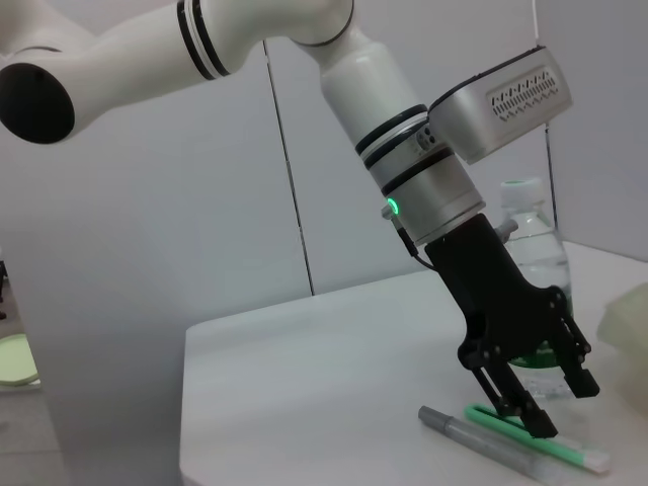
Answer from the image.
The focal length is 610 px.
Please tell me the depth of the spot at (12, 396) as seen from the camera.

140.3 centimeters

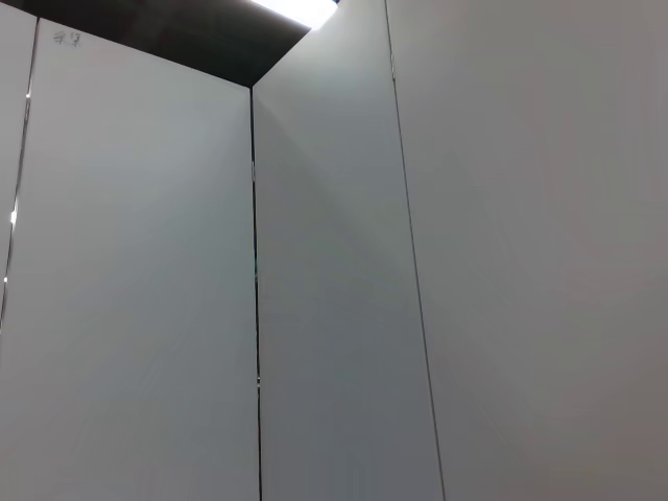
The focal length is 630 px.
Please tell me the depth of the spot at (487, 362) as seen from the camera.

69.0 centimeters

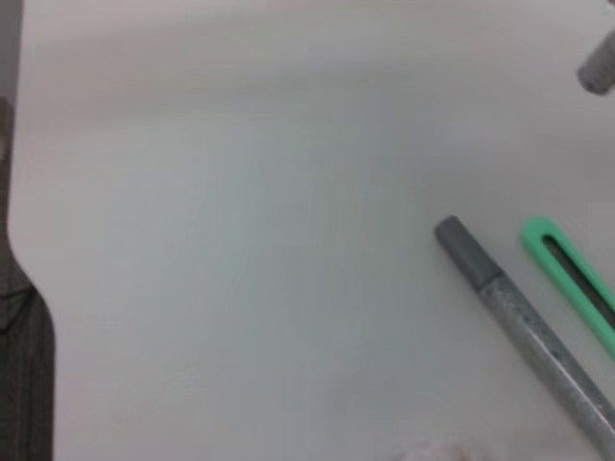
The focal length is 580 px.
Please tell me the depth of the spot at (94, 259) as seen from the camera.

26.3 centimeters

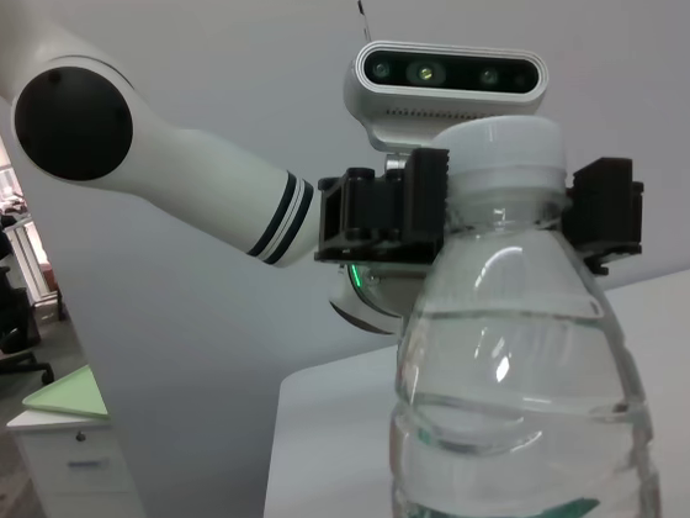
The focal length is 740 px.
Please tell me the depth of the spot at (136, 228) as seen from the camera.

81.2 centimeters

